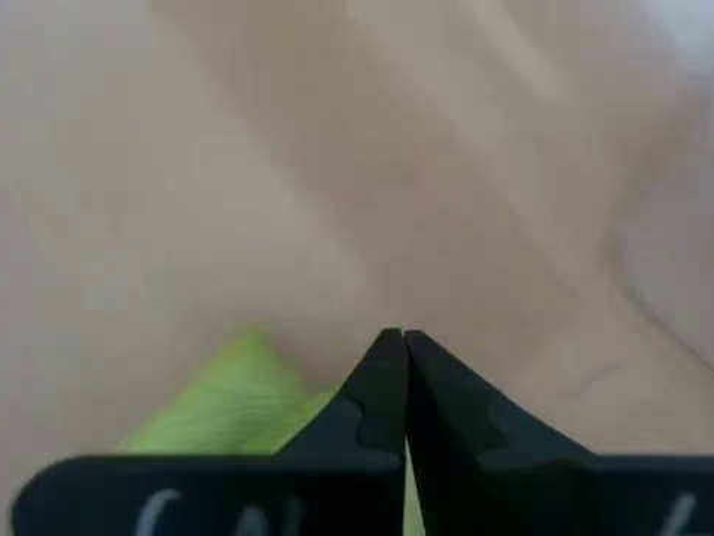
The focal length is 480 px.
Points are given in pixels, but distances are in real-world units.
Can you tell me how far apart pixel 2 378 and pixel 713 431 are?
0.687 ft

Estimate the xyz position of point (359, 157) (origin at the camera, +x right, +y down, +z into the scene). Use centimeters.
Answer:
(0.1, -3.3, 14.4)

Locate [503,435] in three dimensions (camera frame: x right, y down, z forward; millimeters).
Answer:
(19, 21, 61)

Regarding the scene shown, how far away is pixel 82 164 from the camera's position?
0.130 m

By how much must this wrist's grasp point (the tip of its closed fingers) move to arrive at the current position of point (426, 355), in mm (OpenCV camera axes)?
(1, -3, -19)

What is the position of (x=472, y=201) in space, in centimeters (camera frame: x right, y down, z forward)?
(3.6, -2.0, 14.9)

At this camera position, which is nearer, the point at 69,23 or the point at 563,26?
the point at 69,23

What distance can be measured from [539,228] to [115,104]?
130mm

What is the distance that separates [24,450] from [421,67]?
0.153m

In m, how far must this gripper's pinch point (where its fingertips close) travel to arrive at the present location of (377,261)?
0.039

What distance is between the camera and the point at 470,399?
7.1 cm

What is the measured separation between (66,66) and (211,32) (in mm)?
41

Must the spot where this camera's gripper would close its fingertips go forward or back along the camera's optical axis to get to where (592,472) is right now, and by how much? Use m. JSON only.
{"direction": "back", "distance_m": 0.074}

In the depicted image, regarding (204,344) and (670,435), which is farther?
(670,435)

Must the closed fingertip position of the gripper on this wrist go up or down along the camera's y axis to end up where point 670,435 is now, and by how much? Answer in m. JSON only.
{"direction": "down", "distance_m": 0.034}

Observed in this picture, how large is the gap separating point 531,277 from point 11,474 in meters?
0.150

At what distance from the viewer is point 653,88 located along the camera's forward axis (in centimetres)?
16.6

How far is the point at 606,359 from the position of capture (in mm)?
151

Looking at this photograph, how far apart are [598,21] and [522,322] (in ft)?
0.358

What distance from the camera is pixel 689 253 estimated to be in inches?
6.33

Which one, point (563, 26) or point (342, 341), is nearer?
point (342, 341)

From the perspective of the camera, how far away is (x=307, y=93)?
0.473 feet

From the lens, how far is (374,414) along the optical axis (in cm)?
6.7

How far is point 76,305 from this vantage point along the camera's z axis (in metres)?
0.126

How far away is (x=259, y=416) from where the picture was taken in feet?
0.404
